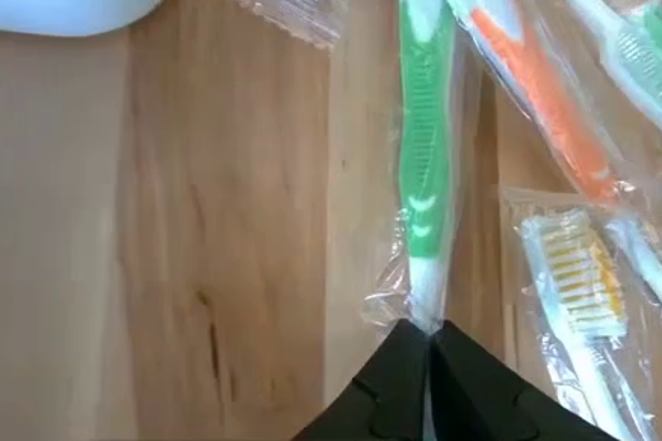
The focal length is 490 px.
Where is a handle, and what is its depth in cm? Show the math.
Position in the image: (522, 58)
Endpoints: (501, 25), (607, 198)
Apparent size = √((607 − 501)² + (198 − 25)²) = 203 px
Physical size ≈ 4.8 cm
Depth = focal length × physical size ÷ apparent size = 490 × 4.8 ÷ 203 = 11.6 cm
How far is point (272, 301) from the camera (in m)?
0.097
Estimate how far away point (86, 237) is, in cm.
8.9
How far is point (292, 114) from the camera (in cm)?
10.4
